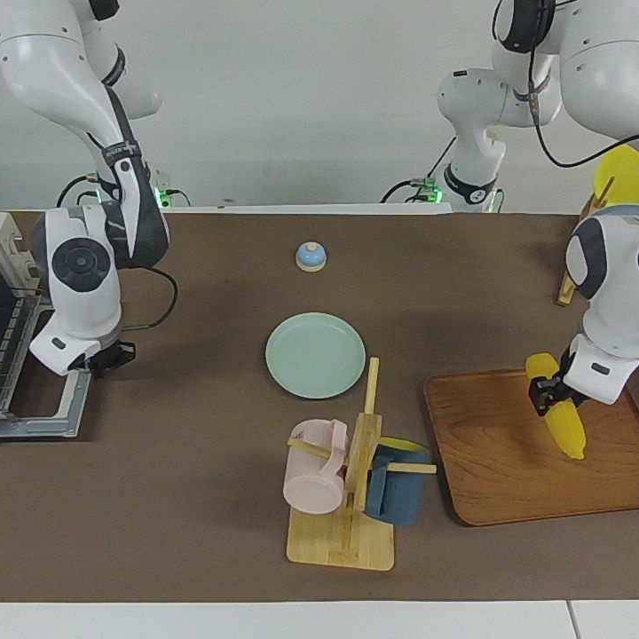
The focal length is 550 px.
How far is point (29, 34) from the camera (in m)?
0.686
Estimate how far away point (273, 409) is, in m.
0.962
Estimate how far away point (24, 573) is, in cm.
80.0
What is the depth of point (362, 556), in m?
0.812
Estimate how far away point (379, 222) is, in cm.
123.8
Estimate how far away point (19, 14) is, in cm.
68.0
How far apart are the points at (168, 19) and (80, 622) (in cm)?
143.8
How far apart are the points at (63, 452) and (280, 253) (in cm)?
57.2
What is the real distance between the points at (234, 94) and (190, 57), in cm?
16.8
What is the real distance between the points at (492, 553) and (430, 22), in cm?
136.5
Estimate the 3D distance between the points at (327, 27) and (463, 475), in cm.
125.8
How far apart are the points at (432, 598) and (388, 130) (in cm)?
145.4
